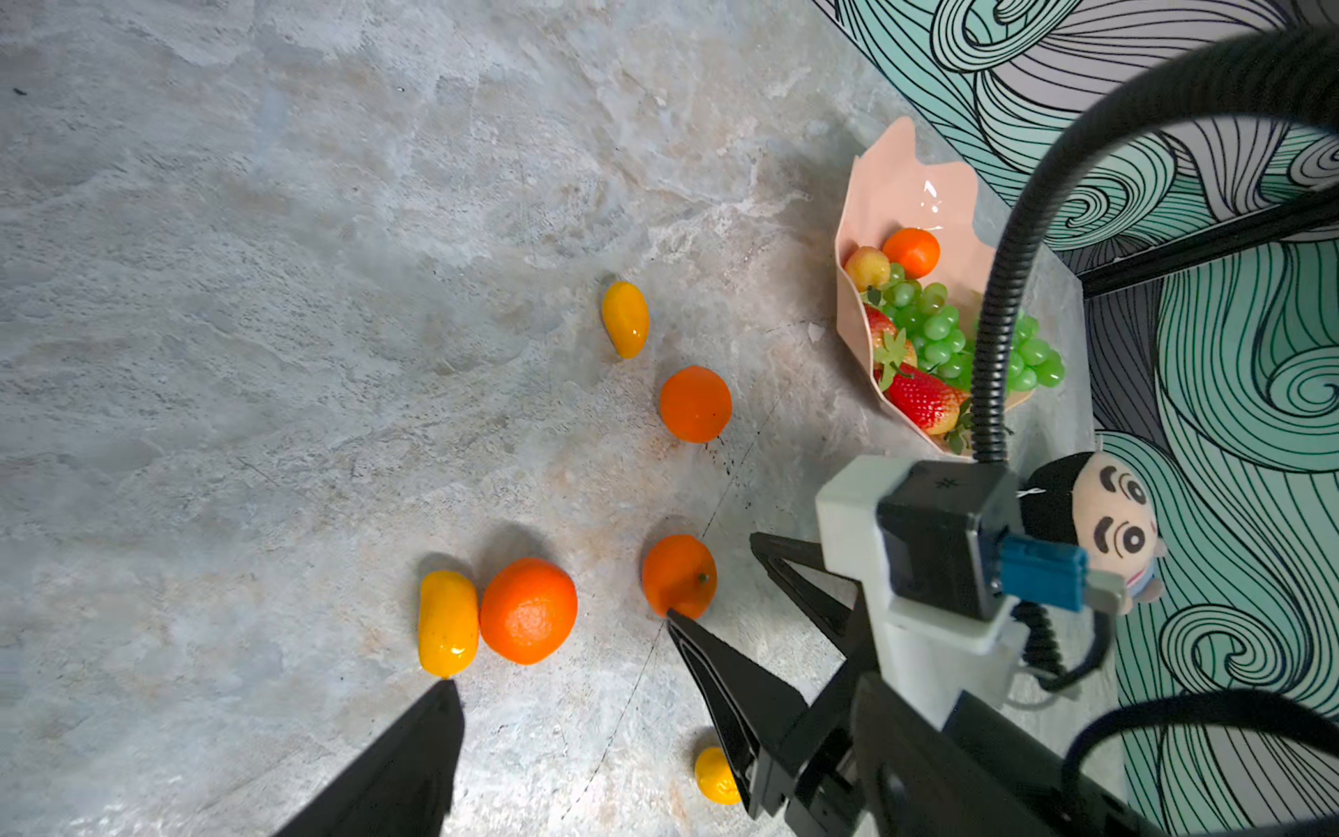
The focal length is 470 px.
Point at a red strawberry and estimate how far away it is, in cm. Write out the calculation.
Pixel: (918, 393)
Endpoints: (893, 380), (957, 422)
Size in pixels = √((957 − 893)² + (422 − 380)²) = 77 px
Real size ≈ 5.3 cm
Depth = focal length × real size / size in pixels = 470 × 5.3 / 77 = 32.4 cm
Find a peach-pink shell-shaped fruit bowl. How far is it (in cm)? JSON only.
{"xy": [899, 193], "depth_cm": 39.6}
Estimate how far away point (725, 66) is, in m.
0.359
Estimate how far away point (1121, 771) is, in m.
0.533
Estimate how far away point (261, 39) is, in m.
0.204
